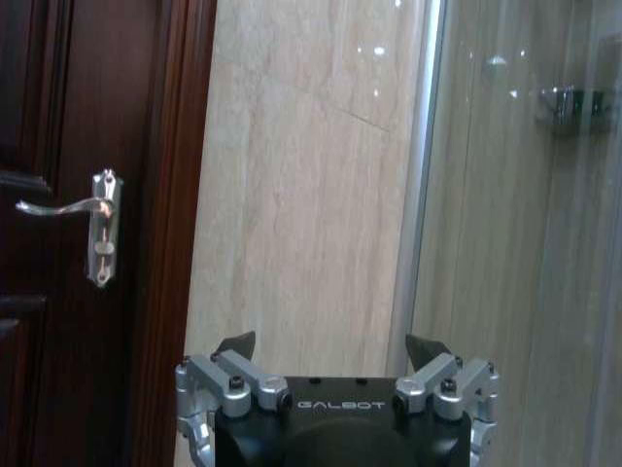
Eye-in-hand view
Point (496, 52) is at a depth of 82.3 centimeters.
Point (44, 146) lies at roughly 48.2 centimeters from the camera.
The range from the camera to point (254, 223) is 57.2 centimeters.
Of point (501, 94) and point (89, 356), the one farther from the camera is point (501, 94).
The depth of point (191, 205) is 49.4 centimeters.
